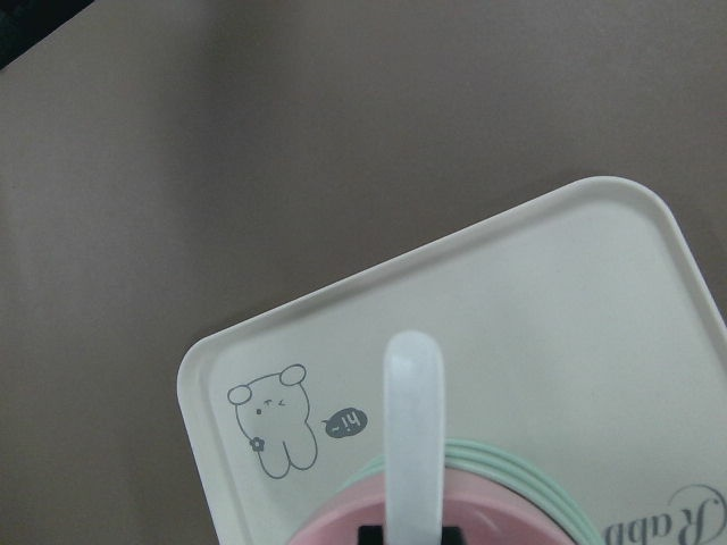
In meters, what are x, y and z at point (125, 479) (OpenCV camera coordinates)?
(-0.170, 0.149, 0.373)

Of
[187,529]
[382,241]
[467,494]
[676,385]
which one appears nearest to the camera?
[467,494]

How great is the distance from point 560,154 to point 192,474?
0.306 meters

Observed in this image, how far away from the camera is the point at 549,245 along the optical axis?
27.9cm

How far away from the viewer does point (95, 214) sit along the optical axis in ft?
1.295

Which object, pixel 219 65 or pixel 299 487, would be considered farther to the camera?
pixel 219 65

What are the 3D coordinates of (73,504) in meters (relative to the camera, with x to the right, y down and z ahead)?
(-0.217, 0.174, 0.389)

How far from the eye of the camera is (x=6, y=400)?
418 mm

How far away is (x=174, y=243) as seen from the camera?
1.206ft

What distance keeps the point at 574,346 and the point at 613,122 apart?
11.9cm

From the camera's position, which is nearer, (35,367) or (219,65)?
(219,65)

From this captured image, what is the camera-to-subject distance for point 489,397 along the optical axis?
0.941ft

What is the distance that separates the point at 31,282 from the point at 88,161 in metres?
0.108

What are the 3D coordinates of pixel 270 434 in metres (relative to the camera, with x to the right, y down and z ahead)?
(-0.059, 0.103, 0.332)

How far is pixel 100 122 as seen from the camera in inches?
15.64

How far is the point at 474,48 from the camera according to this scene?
30.0cm

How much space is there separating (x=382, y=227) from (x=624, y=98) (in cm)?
14.6

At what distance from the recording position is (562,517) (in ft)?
0.881

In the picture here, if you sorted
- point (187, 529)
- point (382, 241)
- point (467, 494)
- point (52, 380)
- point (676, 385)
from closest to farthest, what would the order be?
1. point (467, 494)
2. point (676, 385)
3. point (382, 241)
4. point (187, 529)
5. point (52, 380)

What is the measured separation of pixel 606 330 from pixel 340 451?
165 millimetres

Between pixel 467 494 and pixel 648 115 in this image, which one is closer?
pixel 467 494

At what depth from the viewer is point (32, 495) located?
40.4 cm

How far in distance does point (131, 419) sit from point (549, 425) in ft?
0.925
